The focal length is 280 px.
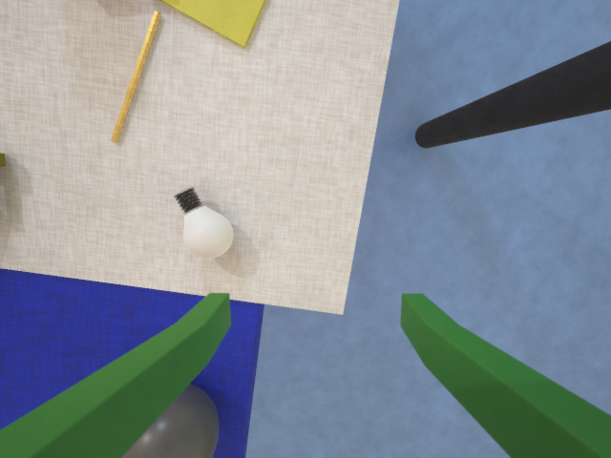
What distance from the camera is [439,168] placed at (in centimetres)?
102.2

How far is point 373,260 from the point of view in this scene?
109.7 centimetres

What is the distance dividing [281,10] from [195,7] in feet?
0.168

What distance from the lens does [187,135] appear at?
7.20 inches

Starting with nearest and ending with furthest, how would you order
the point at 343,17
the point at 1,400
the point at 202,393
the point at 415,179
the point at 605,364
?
the point at 343,17 → the point at 202,393 → the point at 1,400 → the point at 415,179 → the point at 605,364

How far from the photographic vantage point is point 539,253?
1.079 m

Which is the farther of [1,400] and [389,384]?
[389,384]

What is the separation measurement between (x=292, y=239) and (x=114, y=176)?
13.0cm

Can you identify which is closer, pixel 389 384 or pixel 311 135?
pixel 311 135

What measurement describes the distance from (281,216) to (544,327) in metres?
1.444

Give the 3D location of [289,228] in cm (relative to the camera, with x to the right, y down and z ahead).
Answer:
(-1.1, 0.0, 19.4)

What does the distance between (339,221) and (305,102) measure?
8.1cm

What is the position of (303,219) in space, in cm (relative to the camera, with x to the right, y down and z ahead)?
(-0.2, -0.6, 19.3)

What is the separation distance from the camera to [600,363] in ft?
3.836

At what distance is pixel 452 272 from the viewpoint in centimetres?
110.1

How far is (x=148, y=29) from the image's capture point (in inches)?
6.59

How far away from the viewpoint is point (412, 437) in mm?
1259
